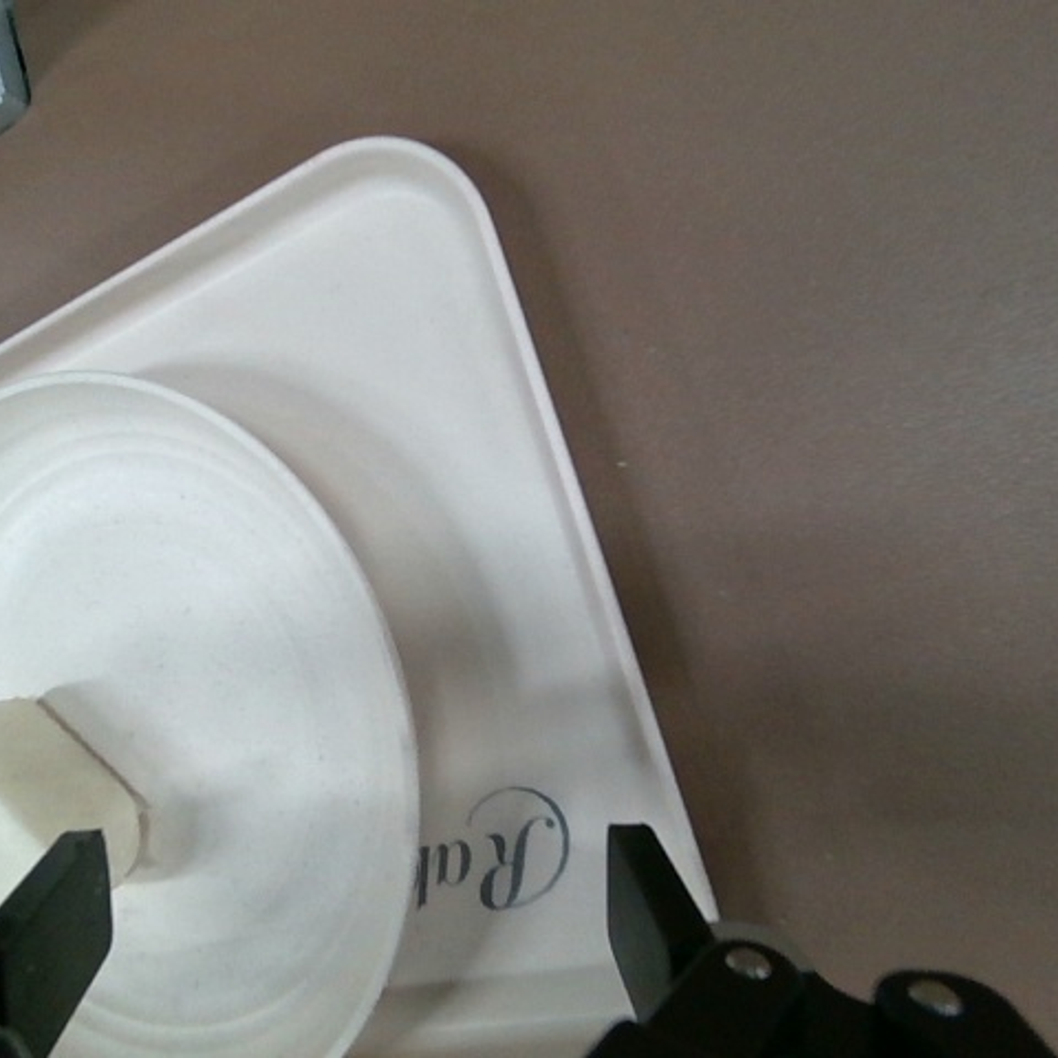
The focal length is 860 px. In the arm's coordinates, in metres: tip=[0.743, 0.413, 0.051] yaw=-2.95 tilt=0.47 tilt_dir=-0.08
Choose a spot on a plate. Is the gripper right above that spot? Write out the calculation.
Plate: at (93, 549)
Going straight down, the gripper lands at: (460, 774)
Error right in the picture ≈ -0.116 m
Error up in the picture ≈ 0.056 m
Picture right, in the arm's axes = (cos(yaw), sin(yaw)) = (cos(-2.95), sin(-2.95)) = (-0.982, -0.190)
Picture up, in the arm's axes = (-sin(yaw), cos(yaw)) = (0.190, -0.982)
Move = error right × picture right + error up × picture up = -0.116 × (-0.982, -0.190) + 0.056 × (0.190, -0.982) = (0.125, -0.033) m
New position = tip + move = (0.743, 0.413) + (0.125, -0.033) = (0.868, 0.380) m
Length of the move = √(0.125² + (-0.033)²) = 0.129 m
Lined up (within 0.02 m)? 0.129 ≥ 0.02, so no
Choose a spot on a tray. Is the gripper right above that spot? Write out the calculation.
Tray: at (338, 314)
Going straight down, the gripper lands at: (460, 774)
Error right in the picture ≈ -0.029 m
Error up in the picture ≈ 0.116 m
Picture right, in the arm's axes = (cos(yaw), sin(yaw)) = (cos(-2.95), sin(-2.95)) = (-0.982, -0.190)
Picture up, in the arm's axes = (-sin(yaw), cos(yaw)) = (0.190, -0.982)
Move = error right × picture right + error up × picture up = -0.029 × (-0.982, -0.190) + 0.116 × (0.190, -0.982) = (0.051, -0.108) m
New position = tip + move = (0.743, 0.413) + (0.051, -0.108) = (0.794, 0.305) m
Length of the move = √(0.051² + (-0.108)²) = 0.119 m
Lined up (within 0.02 m)? 0.119 ≥ 0.02, so no
